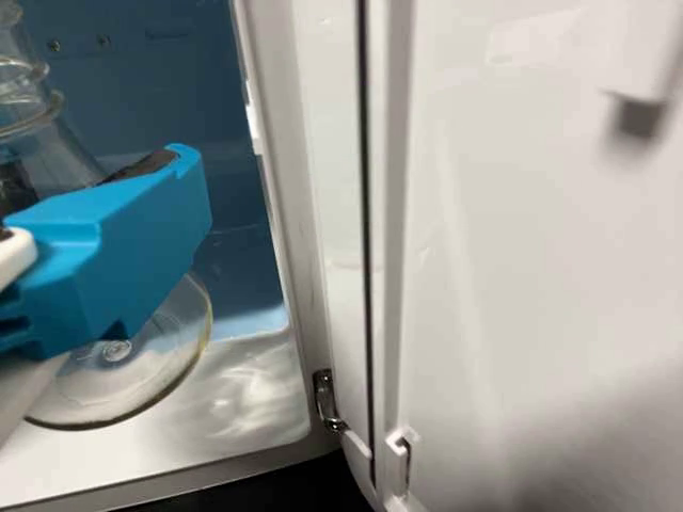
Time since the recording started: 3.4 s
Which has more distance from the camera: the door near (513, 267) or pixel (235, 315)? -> Pixel (235, 315).
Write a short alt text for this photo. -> A blue gripper reaches toward a clear glass flask inside an open white cabinet.
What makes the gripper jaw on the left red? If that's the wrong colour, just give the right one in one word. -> Blue
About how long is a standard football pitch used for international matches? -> It is usually about 100 to 110 metres long.
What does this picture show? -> It shows a bright blue gripper jaw in front of a clear glass flask, inside a white cabinet with a blue interior and its door open.
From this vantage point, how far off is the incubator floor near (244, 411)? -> 267 mm.
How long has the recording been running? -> 3.4 seconds
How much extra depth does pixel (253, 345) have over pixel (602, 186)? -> 226 mm.
